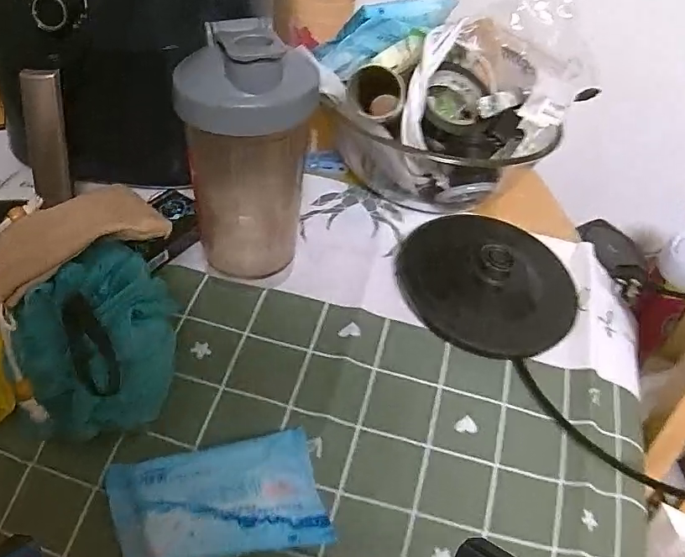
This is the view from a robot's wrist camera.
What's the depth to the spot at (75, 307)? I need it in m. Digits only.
0.309
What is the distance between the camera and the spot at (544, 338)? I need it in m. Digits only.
0.447
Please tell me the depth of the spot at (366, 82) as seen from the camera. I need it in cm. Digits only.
36.5
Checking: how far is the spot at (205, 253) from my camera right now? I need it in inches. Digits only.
17.8
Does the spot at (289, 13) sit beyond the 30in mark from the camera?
no
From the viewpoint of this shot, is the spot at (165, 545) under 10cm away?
no
